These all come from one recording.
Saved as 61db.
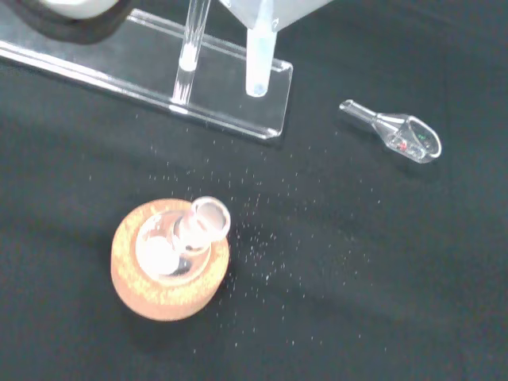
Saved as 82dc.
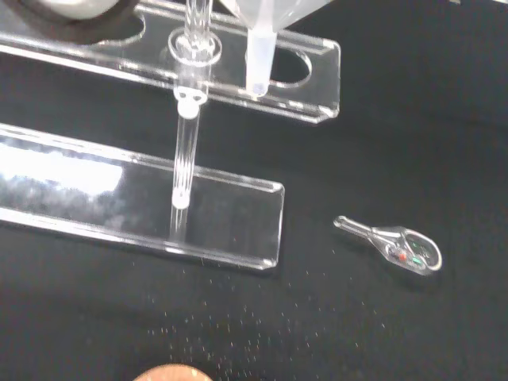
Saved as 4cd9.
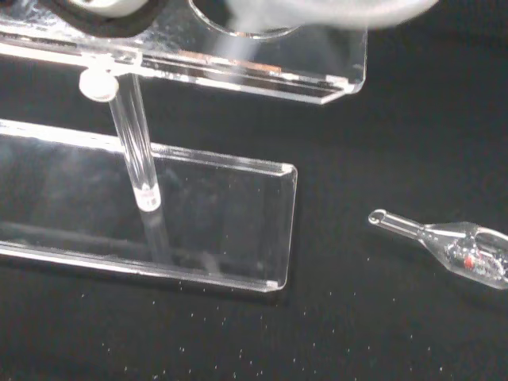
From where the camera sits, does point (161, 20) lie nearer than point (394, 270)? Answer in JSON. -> {"result": true}
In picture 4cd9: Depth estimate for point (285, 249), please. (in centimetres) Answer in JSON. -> {"result_cm": 32.9}
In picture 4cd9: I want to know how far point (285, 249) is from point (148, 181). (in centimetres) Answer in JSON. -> {"result_cm": 10.2}
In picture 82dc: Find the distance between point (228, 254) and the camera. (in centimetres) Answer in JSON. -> {"result_cm": 44.4}
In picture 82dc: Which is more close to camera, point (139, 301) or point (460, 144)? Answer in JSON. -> {"result": "point (139, 301)"}
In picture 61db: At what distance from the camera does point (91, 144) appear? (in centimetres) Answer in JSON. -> {"result_cm": 38.8}
